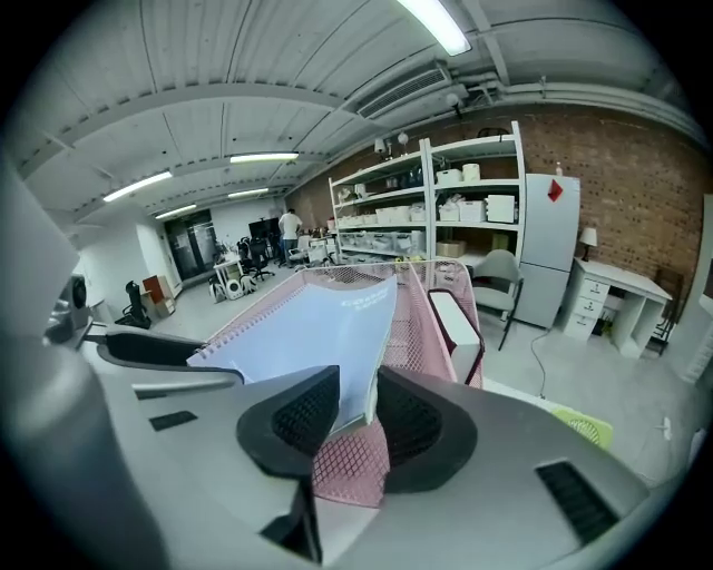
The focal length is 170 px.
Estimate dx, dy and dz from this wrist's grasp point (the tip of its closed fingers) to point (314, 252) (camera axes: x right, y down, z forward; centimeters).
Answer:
(-96.3, -84.9, 395.2)

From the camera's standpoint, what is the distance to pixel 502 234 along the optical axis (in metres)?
1.443

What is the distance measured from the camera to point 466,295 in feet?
0.818

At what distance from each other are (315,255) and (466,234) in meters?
3.238

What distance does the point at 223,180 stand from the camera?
327.9 cm

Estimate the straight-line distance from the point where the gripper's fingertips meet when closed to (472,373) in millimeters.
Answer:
211

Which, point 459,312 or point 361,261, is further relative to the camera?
point 361,261

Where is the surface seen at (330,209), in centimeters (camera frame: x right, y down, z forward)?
(-63.3, -199.6, 426.5)

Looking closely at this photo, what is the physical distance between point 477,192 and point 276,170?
4558 mm

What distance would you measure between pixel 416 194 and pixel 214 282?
442.0 centimetres

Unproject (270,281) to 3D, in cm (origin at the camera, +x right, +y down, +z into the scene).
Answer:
(-207.1, -7.9, 391.0)

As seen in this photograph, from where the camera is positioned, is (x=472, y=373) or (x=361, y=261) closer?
(x=472, y=373)

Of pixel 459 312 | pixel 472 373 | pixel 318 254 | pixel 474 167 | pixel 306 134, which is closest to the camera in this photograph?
pixel 472 373

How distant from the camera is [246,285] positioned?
327.4cm

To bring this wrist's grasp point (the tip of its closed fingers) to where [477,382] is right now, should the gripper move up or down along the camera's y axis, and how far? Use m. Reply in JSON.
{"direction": "down", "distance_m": 0.088}

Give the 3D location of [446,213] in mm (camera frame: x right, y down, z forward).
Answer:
(1060, -819, 1710)

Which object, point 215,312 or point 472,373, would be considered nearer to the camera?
point 472,373

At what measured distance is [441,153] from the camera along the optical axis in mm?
1496

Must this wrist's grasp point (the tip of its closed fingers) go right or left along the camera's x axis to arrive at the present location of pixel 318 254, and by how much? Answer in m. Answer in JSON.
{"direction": "left", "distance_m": 0.883}

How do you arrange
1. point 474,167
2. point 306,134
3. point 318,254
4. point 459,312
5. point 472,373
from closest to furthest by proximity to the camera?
point 472,373
point 459,312
point 474,167
point 306,134
point 318,254

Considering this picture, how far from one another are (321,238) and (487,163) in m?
3.726

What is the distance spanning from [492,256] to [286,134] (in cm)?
361.8

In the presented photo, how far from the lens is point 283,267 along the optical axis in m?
4.930

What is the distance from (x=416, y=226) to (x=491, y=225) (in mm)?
922

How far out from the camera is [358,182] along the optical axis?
9.230 ft

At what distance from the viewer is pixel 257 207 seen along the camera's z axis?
5.394 meters

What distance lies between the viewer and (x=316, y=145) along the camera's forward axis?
301.0cm
